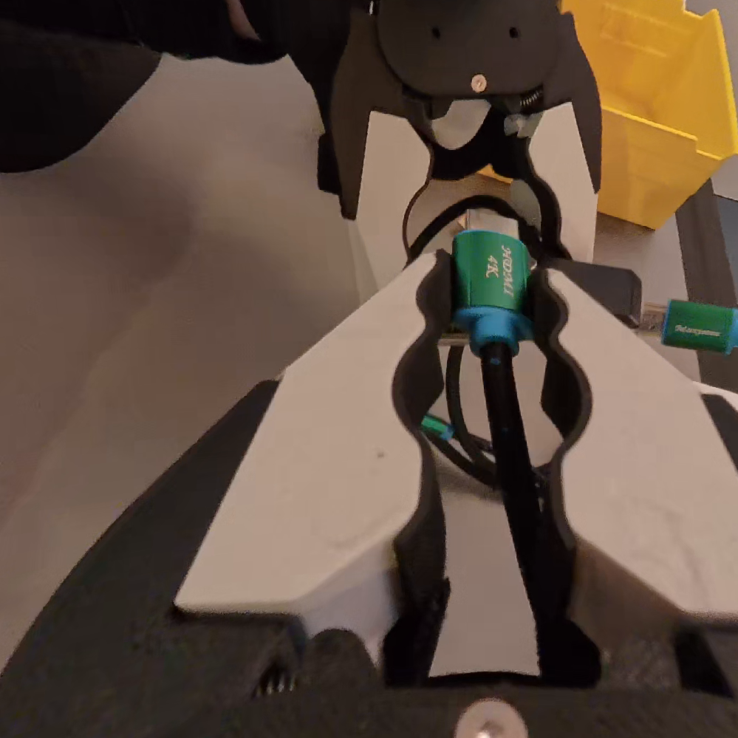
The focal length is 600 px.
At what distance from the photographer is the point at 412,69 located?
20.9 cm

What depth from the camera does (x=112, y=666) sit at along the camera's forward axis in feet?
0.218

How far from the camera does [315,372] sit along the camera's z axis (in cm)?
10.1

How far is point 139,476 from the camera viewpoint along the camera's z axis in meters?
0.343

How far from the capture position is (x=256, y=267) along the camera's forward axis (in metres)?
0.412
